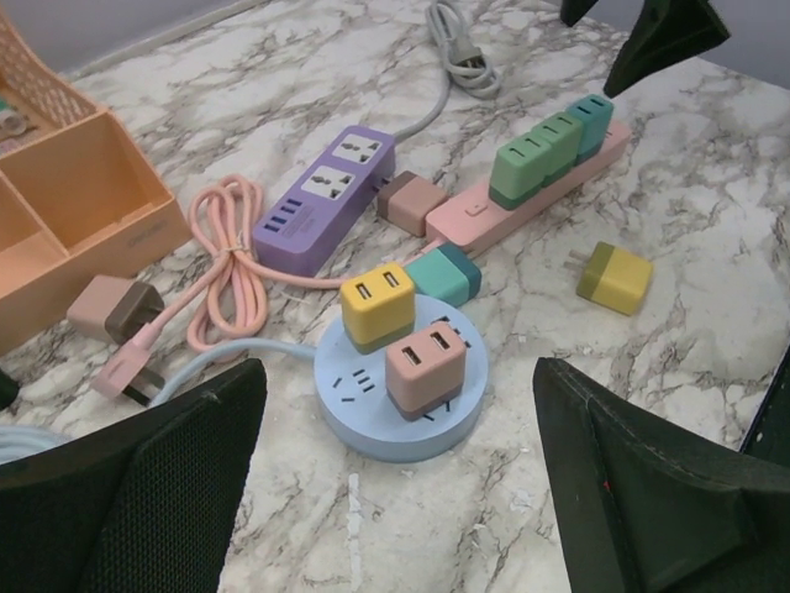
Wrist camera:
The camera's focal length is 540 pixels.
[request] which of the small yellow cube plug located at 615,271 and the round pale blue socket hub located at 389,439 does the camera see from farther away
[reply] the small yellow cube plug
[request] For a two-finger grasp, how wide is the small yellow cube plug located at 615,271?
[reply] 1.8 in
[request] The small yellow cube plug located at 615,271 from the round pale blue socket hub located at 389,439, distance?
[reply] 8.1 in
